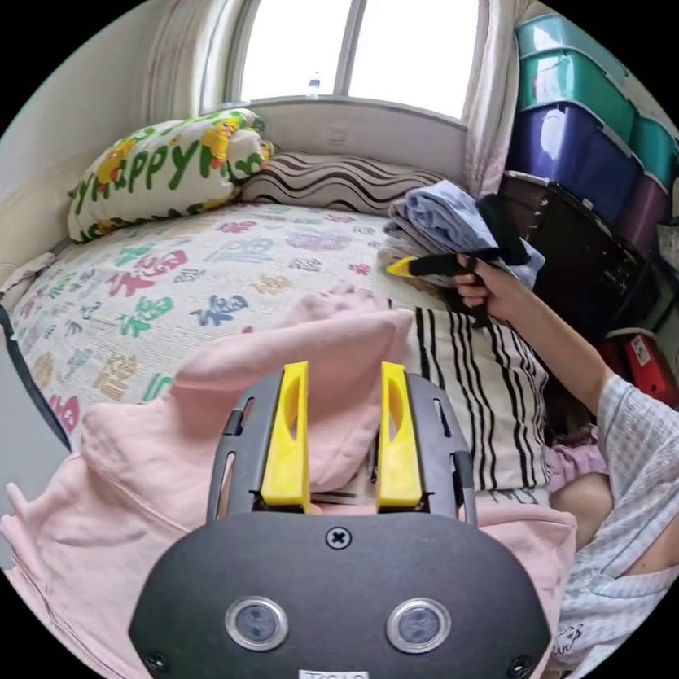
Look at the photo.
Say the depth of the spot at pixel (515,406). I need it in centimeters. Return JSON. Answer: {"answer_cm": 25.9}
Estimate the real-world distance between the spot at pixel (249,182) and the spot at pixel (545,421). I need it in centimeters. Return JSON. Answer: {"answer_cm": 125.5}
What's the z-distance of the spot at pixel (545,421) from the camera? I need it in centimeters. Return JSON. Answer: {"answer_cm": 27.4}
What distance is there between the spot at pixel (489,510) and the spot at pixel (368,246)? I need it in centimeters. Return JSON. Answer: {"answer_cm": 60.7}
